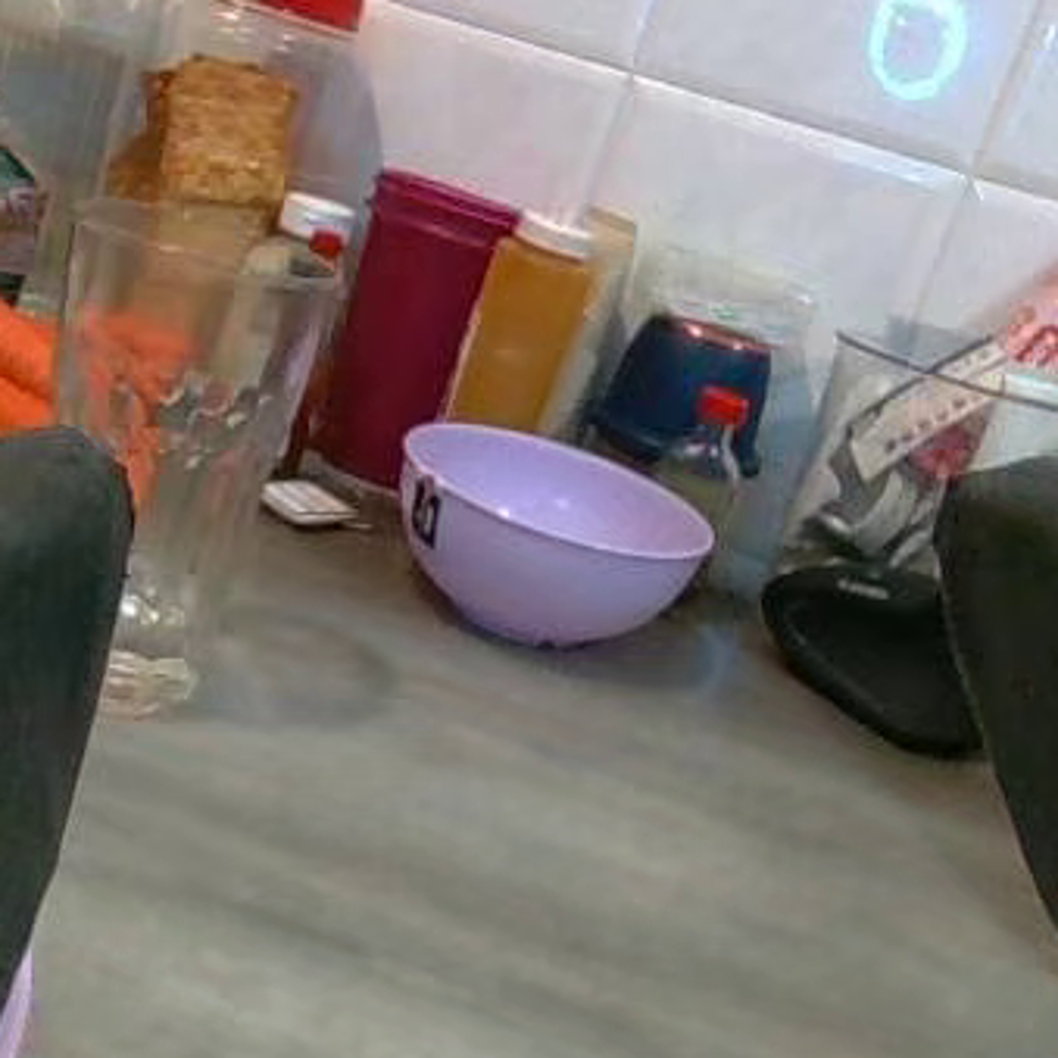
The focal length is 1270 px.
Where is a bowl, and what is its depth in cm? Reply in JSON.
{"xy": [553, 544], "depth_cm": 48.6}
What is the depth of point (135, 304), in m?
0.353
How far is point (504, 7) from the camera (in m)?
0.723
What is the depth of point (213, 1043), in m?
0.273
